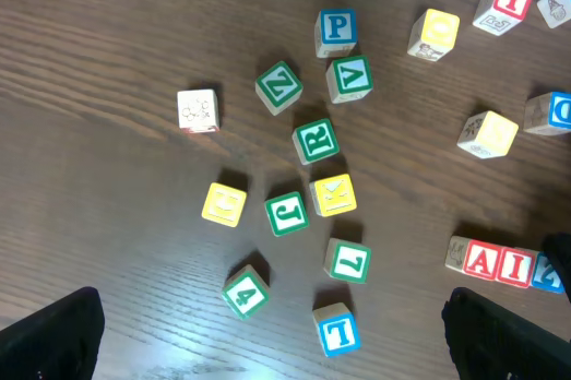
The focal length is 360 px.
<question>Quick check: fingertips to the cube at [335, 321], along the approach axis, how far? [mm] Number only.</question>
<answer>140</answer>
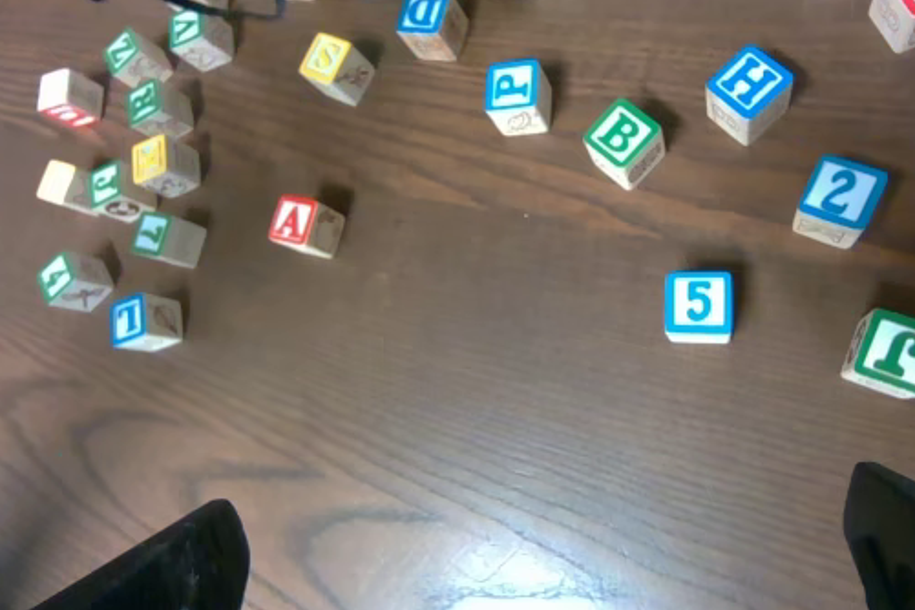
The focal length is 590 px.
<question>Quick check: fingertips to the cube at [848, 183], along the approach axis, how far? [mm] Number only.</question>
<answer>194</answer>
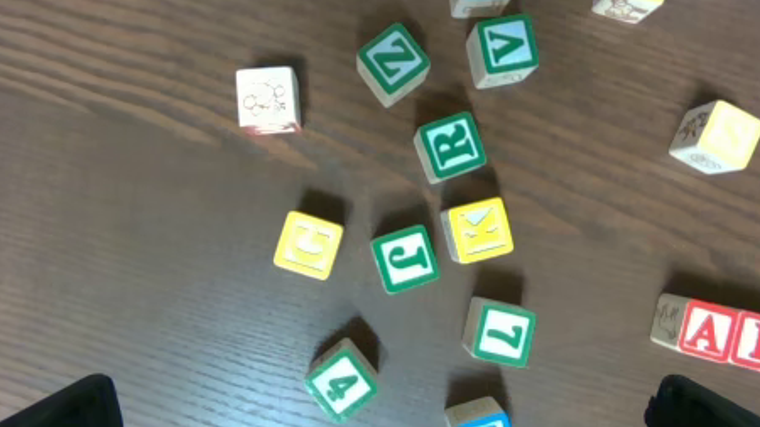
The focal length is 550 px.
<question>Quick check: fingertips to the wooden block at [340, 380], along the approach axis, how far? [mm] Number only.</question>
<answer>149</answer>
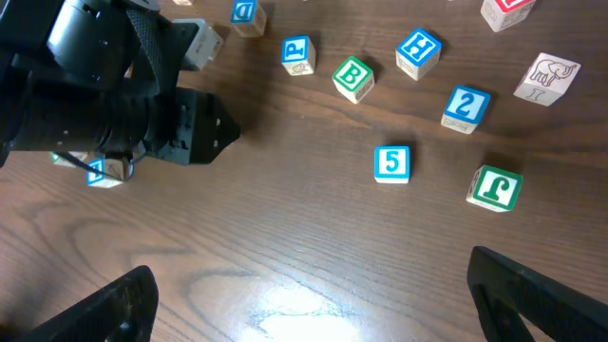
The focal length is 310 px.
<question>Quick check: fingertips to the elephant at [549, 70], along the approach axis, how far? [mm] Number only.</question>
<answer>189</answer>
